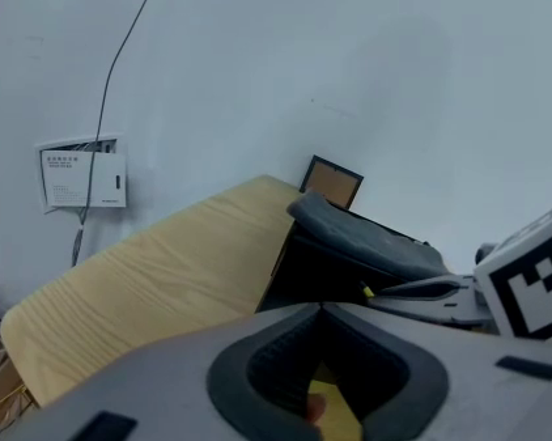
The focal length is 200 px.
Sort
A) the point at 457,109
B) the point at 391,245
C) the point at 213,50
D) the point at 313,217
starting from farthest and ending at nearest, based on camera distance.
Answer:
the point at 213,50 → the point at 457,109 → the point at 391,245 → the point at 313,217

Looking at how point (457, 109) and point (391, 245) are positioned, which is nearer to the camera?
point (391, 245)

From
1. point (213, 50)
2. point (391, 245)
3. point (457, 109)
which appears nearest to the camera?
point (391, 245)

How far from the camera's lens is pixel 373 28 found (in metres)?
0.322

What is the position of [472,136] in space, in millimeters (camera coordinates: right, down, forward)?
(507, -216, 330)

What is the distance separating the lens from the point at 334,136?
0.469 metres

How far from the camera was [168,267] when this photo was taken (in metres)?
0.217

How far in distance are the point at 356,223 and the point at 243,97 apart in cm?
47.6

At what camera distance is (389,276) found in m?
0.198

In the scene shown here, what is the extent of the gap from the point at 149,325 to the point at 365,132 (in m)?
0.540

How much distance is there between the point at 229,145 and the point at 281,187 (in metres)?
0.215

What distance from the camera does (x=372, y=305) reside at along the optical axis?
17.1 cm

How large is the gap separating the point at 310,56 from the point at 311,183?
0.344 meters

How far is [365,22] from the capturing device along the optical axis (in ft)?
1.059

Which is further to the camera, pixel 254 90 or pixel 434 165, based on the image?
pixel 254 90

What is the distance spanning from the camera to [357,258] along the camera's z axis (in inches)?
8.06

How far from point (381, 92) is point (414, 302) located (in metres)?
0.484

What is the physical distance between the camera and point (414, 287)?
0.168 m

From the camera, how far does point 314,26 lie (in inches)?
14.59

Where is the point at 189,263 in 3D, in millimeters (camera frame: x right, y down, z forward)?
(-103, 51, 232)

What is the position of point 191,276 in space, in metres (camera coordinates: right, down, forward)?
(-0.094, 0.063, 0.217)

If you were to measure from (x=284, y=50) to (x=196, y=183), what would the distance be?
0.496 meters

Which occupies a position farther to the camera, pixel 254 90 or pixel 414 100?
pixel 254 90
